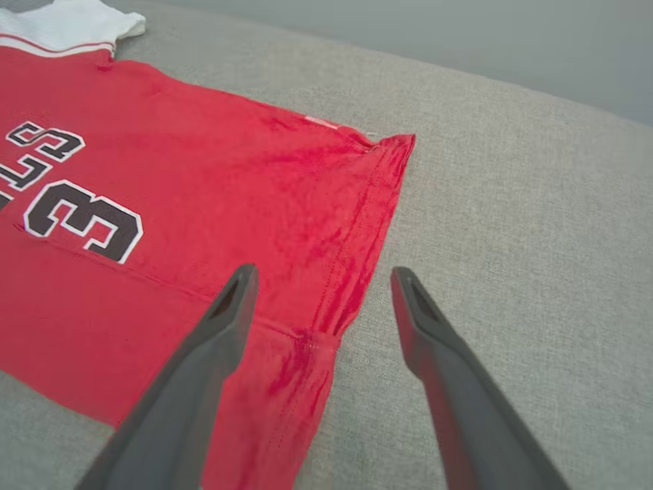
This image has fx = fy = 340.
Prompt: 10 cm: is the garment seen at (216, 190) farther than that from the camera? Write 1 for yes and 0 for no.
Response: 1

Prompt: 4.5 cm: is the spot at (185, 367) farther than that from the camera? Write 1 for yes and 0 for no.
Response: 1

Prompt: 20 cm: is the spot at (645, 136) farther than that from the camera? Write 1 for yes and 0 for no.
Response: 1

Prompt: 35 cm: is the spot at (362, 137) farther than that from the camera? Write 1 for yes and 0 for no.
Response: 0

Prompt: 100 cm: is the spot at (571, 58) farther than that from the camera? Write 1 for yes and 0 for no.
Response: 0

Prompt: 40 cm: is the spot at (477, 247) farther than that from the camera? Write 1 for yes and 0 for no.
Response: 0

